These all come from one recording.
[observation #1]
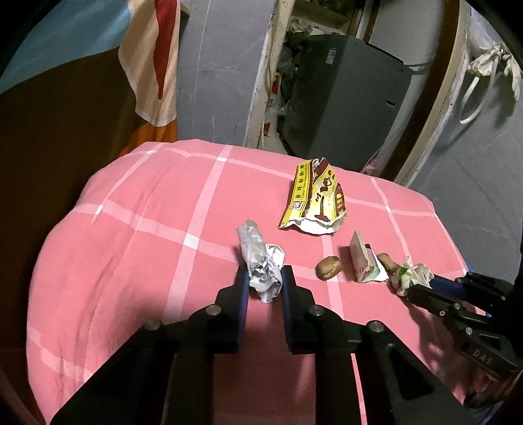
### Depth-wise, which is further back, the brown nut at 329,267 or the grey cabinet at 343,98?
grey cabinet

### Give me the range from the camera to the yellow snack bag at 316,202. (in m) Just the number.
0.175

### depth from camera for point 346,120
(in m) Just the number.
0.885

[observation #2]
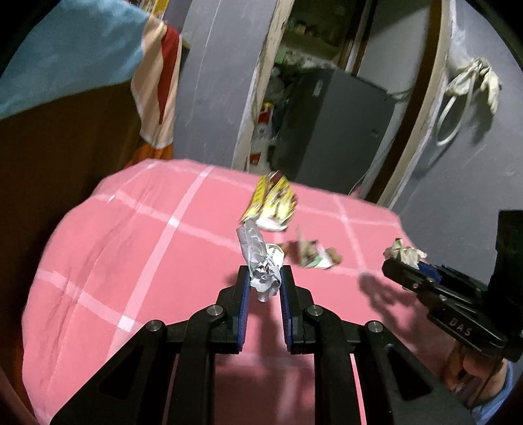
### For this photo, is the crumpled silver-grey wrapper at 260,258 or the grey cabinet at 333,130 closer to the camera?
crumpled silver-grey wrapper

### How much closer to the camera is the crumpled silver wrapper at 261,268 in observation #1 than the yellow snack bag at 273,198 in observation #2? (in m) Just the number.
0.122

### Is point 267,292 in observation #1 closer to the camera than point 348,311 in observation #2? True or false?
true

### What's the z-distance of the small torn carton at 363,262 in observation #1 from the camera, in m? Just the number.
0.133

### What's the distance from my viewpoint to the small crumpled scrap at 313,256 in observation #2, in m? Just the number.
0.198

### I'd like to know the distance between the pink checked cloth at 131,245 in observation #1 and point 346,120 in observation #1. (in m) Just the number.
1.074

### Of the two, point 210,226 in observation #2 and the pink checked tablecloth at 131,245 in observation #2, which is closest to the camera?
pink checked tablecloth at 131,245 in observation #2

